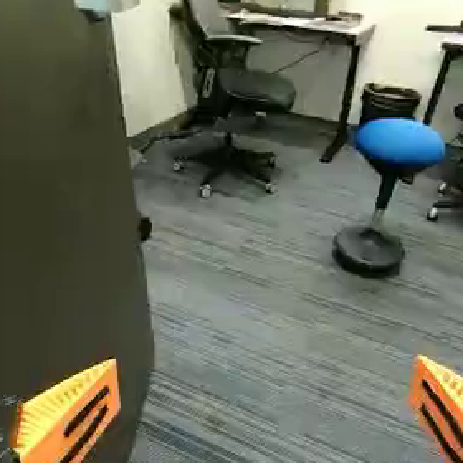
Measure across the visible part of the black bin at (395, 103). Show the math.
Real size ≈ 35.9 cm
Endpoints: (362, 103), (419, 103)
Size in pixels = 419 − 362 = 57 px
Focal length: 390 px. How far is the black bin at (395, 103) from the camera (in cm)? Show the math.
Depth = focal length × real size / size in pixels = 390 × 35.9 / 57 = 245.6 cm
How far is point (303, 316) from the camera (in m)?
1.501
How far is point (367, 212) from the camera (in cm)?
213.8
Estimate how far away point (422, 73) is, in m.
2.570
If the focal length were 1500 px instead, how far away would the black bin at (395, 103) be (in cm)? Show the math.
Depth = focal length × real size / size in pixels = 1500 × 35.9 / 57 = 944.7 cm
